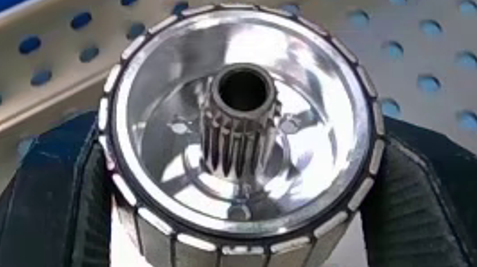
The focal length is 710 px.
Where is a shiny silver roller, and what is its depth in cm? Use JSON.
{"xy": [241, 120], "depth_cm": 7.6}
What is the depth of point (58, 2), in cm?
17.9
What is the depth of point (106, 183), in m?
0.087
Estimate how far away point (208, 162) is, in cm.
8.1
